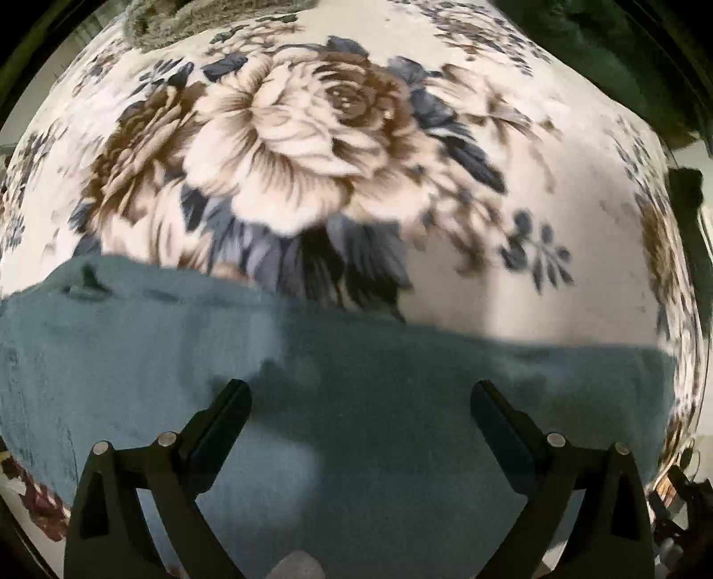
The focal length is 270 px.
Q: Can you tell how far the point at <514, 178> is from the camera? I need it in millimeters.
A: 162 millimeters
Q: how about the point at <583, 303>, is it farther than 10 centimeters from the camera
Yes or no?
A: yes
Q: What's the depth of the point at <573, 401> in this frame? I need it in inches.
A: 5.4 inches
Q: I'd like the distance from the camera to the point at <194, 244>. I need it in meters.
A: 0.142 meters
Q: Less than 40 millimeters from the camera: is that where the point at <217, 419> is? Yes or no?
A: no
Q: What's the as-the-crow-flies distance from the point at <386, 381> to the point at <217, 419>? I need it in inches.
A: 3.3 inches
